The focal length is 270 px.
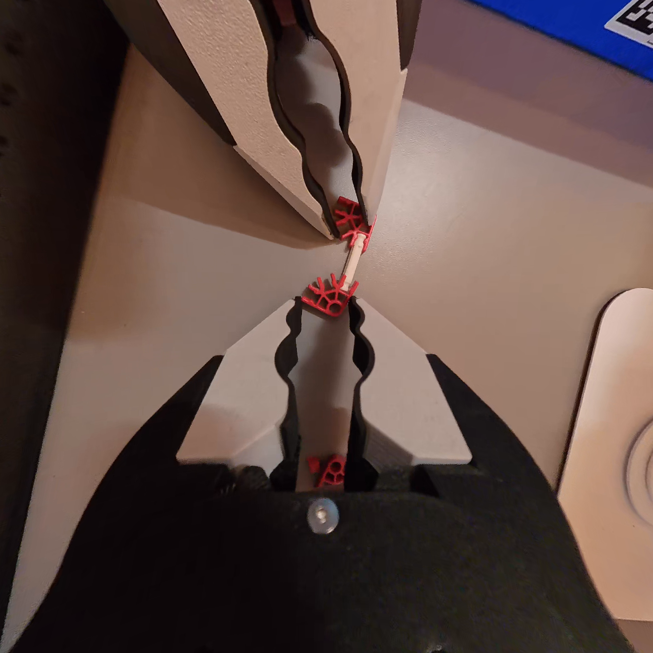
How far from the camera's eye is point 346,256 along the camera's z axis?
0.518 ft

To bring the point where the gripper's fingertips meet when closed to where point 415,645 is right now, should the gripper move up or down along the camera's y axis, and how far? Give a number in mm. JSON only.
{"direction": "down", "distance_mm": 58}

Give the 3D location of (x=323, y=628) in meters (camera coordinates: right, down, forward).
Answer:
(0.000, 0.042, 0.038)

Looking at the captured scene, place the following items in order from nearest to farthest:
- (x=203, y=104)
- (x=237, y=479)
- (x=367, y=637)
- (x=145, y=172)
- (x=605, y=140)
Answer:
(x=367, y=637)
(x=237, y=479)
(x=203, y=104)
(x=145, y=172)
(x=605, y=140)

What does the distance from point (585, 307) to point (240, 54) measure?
0.229 meters

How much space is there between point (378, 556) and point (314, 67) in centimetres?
20.8

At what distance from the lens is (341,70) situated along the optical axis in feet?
0.304

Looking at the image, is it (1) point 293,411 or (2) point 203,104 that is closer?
(1) point 293,411

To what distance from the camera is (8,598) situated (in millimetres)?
145

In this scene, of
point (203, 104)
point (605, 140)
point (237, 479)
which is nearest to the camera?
point (237, 479)

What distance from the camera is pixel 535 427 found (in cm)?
18.0

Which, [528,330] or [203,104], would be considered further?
[528,330]

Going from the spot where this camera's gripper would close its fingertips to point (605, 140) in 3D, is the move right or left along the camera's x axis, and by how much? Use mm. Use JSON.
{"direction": "right", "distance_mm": 176}

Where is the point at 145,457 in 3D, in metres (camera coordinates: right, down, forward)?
(-0.041, 0.030, 0.062)

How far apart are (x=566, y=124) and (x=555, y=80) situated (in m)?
0.027

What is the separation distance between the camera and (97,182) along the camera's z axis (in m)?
0.140

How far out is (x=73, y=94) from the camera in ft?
0.408

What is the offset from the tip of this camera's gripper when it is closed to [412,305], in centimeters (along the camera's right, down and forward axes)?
(5.1, 0.2, 1.2)

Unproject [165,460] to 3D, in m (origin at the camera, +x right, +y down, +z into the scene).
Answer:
(-0.036, 0.030, 0.062)

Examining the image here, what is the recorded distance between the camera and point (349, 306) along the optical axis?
146 millimetres

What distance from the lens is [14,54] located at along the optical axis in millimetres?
115

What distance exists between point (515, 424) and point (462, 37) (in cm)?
23.6

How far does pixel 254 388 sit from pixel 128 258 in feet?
0.385

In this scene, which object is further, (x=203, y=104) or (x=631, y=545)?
(x=631, y=545)

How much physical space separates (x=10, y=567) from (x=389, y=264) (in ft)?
0.849

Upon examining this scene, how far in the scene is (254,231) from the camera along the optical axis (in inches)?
5.94

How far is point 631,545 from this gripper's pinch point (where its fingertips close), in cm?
27.1
